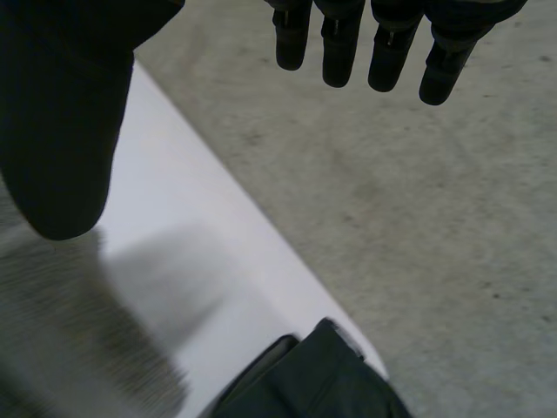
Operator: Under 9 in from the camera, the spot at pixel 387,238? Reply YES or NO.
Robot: NO
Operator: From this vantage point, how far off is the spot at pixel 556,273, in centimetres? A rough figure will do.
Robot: The spot at pixel 556,273 sits about 50 cm away.
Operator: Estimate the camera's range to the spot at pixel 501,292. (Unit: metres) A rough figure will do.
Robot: I'd estimate 0.52 m.
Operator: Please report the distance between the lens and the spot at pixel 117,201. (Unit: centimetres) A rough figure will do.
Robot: Looks like 33 cm.
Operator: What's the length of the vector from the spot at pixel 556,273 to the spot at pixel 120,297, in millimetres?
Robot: Straight line: 579 mm.
